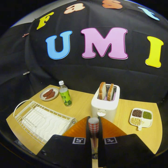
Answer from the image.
Of the two, the green-labelled bottle at pixel (65, 94) and the wooden tabletop at pixel (81, 102), which is closest to the camera?
green-labelled bottle
How far away does point (37, 47) sit from the point where this was shot? In mm, please. Digits only.
698
I want to know how far the white toaster at pixel (105, 101) is from the camera. In mm, please. Digits only.
310
Which is further off, point (98, 53) or point (79, 70)?
point (79, 70)
Let me know the depth of point (37, 101). In mm, please. Digits only.
601
